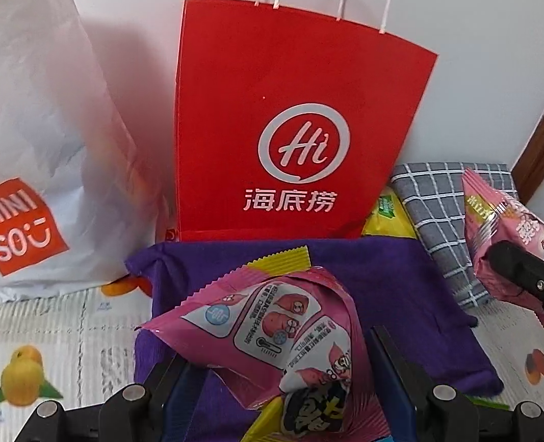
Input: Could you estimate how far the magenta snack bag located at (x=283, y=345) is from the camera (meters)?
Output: 0.087 m
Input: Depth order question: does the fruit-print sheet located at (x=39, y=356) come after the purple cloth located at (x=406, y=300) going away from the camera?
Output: No
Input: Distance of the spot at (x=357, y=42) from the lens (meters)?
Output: 0.217 m
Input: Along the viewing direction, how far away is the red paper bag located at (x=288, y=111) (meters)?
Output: 0.248 m
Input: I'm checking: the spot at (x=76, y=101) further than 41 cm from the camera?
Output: No
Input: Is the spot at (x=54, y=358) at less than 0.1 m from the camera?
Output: No
